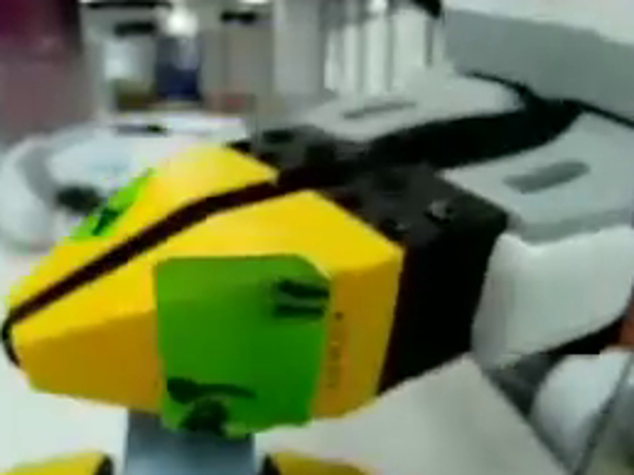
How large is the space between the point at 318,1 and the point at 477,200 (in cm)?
635.5

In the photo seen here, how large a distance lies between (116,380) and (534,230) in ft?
0.195

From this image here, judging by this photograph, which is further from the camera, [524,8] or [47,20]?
[47,20]

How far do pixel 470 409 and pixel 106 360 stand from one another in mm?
146

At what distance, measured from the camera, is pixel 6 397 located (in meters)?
0.146

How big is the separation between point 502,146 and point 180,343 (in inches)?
3.74

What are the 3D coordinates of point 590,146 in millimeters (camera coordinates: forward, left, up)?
(96, -57, 17)

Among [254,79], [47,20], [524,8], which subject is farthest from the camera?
[254,79]

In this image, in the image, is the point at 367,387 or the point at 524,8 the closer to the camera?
the point at 367,387

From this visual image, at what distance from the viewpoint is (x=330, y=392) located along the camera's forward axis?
0.220ft

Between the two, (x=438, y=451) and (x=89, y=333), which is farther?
(x=438, y=451)

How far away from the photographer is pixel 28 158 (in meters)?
0.327

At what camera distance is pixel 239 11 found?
18.535ft

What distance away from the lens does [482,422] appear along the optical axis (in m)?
0.166

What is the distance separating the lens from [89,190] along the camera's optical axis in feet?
1.252

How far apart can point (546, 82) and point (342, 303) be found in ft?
0.299

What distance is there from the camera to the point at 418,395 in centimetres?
18.1

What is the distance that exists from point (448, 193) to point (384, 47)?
5.309 meters

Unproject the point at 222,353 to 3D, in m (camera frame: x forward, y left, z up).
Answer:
(0.060, 0.011, -0.014)

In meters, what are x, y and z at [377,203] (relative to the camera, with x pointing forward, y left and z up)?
(0.076, -0.009, 0.005)

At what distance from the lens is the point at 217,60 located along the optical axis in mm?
5772

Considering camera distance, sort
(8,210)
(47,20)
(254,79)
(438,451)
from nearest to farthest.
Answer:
(438,451), (8,210), (47,20), (254,79)

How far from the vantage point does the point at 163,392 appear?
0.200ft
